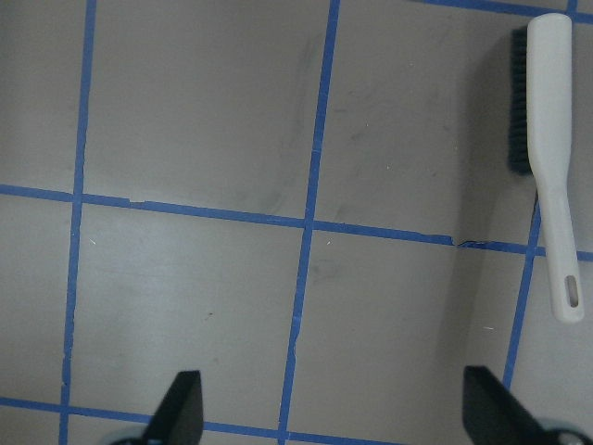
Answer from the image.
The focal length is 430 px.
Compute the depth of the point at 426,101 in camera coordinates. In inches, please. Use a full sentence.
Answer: The distance between the lens and the point at 426,101 is 17.1 in.
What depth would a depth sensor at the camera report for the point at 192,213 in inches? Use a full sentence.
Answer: The estimated depth of the point at 192,213 from the camera is 17.7 in.
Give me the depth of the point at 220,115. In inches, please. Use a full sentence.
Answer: The camera depth at the point at 220,115 is 17.3 in.
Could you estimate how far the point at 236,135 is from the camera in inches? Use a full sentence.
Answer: Seen from the camera, the point at 236,135 lies at a depth of 17.3 in.
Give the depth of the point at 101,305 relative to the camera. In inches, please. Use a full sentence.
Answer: The camera is separated from the point at 101,305 by 18.2 in.
